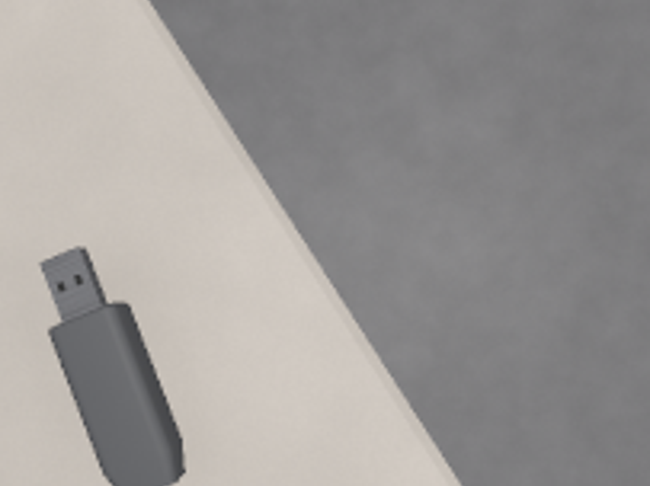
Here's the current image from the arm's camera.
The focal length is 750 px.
- Where along the depth axis is the plug at pixel column 113, row 382, counting from the camera?
(1) 12.6 cm
(2) 7.7 cm
- 1
- Where along the depth axis is the spot at pixel column 75, row 241, counting from the camera?
(1) 24.9 cm
(2) 14.1 cm
(3) 8.0 cm
(4) 4.6 cm
- 2
- Where along the depth axis is the spot at pixel column 357, row 110, counting from the camera?
(1) 106.4 cm
(2) 11.9 cm
(3) 51.2 cm
(4) 24.7 cm
- 1
- Where along the depth axis is the spot at pixel column 4, row 199, counting from the camera?
(1) 14.2 cm
(2) 9.8 cm
(3) 20.6 cm
- 1
- Where along the depth axis is the spot at pixel column 228, row 91, counting from the camera?
(1) 34.9 cm
(2) 61.0 cm
(3) 106.6 cm
(4) 186.3 cm
- 3
- Where along the depth axis is the spot at pixel column 587, row 1, counting from the camera?
(1) 107.5 cm
(2) 187.1 cm
- 1
- How far is it from the plug at pixel column 113, row 382 over to the spot at pixel column 228, row 91?
(1) 97.5 cm
(2) 240.2 cm
(3) 153.0 cm
(4) 62.1 cm
- 1
- Report the point-to-point distance between the spot at pixel column 587, row 1 and the spot at pixel column 75, row 241.
(1) 105.3 cm
(2) 51.2 cm
(3) 216.5 cm
(4) 445.3 cm
- 1
